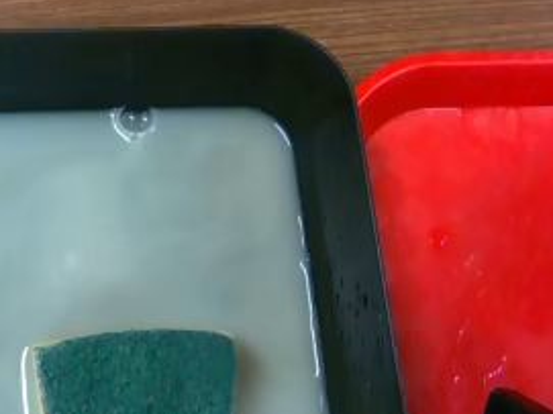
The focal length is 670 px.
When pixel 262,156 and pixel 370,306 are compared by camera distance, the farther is pixel 262,156.
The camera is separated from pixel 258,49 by 20.3 centimetres.
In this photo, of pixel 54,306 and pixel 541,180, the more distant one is pixel 541,180.
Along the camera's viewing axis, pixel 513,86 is 24.9 centimetres out.
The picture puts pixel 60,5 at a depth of 23.2 centimetres.
